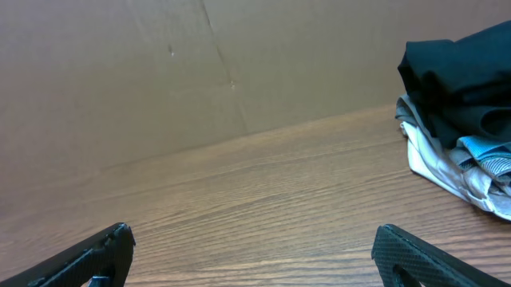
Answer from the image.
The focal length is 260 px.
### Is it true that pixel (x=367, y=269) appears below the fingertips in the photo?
yes

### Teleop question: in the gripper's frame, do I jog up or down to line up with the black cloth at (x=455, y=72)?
up

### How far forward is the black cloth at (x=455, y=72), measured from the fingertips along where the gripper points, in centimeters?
around 18.3 centimeters

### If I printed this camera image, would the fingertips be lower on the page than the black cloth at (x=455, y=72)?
yes

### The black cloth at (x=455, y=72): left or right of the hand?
right

